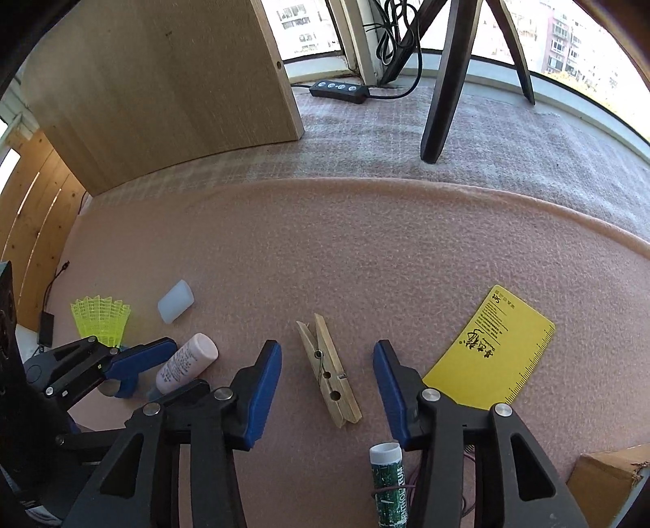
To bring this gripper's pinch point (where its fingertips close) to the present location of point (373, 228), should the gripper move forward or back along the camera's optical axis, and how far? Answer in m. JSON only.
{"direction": "forward", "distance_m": 0.020}

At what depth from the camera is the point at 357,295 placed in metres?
0.138

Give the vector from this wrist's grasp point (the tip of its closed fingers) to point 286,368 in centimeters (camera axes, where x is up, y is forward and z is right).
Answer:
(-1.2, 0.6, -2.3)

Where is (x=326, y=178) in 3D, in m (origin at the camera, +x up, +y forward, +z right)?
(0.073, 0.167, 0.000)

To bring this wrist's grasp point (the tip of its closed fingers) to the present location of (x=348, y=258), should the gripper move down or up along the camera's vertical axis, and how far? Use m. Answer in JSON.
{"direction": "up", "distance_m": 0.050}

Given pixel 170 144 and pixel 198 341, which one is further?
pixel 170 144

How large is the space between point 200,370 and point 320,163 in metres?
0.174

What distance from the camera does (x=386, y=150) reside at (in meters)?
0.171

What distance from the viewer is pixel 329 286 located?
0.473ft

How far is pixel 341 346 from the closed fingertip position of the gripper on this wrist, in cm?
0.8

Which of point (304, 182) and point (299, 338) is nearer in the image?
point (299, 338)

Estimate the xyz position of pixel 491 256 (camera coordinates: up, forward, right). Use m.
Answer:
(0.015, 0.123, 0.096)

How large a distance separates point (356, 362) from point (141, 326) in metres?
0.189

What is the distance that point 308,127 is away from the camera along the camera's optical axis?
0.204 m

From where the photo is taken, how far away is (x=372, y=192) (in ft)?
0.514

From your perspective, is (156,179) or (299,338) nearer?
(299,338)

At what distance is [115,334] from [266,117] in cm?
22.8

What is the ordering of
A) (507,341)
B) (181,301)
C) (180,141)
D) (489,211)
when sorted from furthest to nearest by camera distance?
(180,141), (181,301), (489,211), (507,341)

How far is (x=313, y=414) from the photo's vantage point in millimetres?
122

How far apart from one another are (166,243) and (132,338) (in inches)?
3.83

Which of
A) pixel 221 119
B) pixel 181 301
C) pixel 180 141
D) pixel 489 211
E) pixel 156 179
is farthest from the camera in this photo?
pixel 156 179

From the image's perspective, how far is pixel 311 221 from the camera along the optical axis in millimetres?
163

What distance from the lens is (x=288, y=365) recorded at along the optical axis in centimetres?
13.5

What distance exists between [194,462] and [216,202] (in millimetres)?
202

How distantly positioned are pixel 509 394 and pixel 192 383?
18.0 centimetres

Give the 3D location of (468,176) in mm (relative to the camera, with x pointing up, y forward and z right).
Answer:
(75, 146, 100)

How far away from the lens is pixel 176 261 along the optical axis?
18.9 cm
